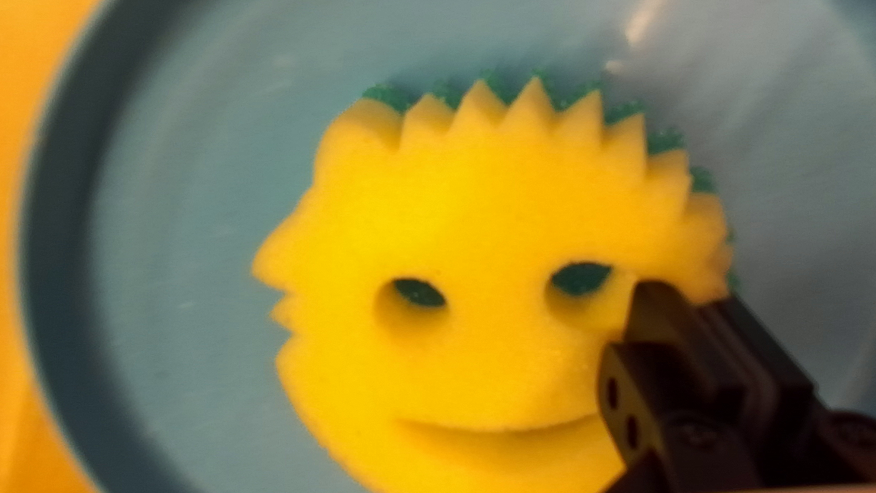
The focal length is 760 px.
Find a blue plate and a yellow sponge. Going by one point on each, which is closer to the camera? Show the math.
Blue plate: at (824, 75), depth ≈ 18.0 cm
Yellow sponge: at (486, 219), depth ≈ 14.6 cm
Comparison: 14.6 < 18.0
Closer to the camera: yellow sponge
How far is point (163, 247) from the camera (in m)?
0.20
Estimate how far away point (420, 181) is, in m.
0.14
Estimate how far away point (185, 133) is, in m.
0.19
